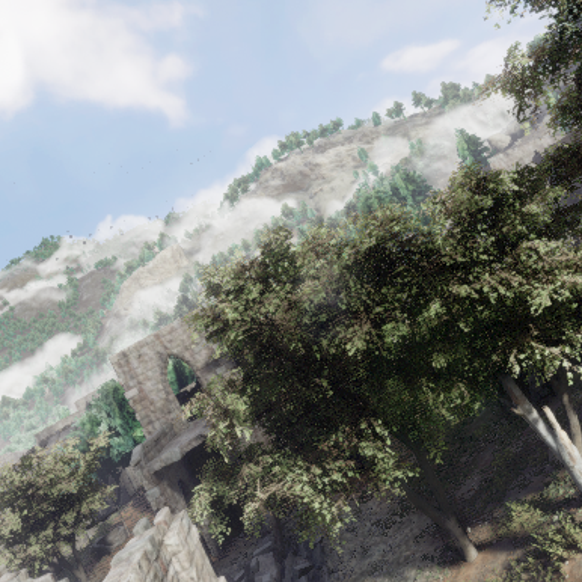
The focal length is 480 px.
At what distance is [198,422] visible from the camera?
25.6 meters

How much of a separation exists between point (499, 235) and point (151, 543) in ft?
32.8

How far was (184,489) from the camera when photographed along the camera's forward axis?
23.7 m

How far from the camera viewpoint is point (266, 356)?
12.4 meters

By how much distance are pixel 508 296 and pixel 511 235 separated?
4.44 ft

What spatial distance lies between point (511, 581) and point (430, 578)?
296 cm

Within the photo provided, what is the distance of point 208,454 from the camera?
85.6 ft

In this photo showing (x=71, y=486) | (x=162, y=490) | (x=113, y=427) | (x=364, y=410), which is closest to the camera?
(x=364, y=410)

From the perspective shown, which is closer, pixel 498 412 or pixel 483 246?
pixel 483 246

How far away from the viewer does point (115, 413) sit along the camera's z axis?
119ft

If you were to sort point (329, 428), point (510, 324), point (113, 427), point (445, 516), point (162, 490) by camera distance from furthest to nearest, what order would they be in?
point (113, 427) → point (162, 490) → point (445, 516) → point (329, 428) → point (510, 324)

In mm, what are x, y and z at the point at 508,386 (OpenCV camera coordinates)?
(4760, 2043, 11470)

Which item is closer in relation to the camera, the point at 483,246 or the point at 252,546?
the point at 483,246

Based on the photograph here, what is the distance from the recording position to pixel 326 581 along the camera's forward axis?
18.0 m

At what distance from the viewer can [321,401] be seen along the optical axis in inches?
505

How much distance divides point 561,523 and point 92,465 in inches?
899

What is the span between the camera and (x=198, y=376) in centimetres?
2622

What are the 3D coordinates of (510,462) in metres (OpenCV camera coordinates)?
(7.06, 5.47, 17.19)

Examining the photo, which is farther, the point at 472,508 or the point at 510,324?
the point at 472,508

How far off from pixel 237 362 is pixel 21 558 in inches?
536

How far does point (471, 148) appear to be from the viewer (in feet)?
212

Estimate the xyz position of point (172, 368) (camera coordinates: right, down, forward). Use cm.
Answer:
(-1139, 714, 4586)

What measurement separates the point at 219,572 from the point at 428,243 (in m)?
18.3
